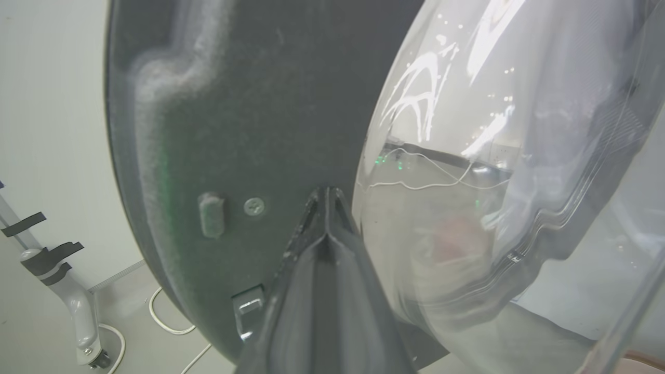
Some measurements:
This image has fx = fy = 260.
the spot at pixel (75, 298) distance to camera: 76.3cm
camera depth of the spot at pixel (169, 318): 80.8cm
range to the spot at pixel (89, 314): 75.0cm
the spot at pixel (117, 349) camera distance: 72.5cm
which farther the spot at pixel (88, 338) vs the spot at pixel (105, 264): The spot at pixel (105, 264)
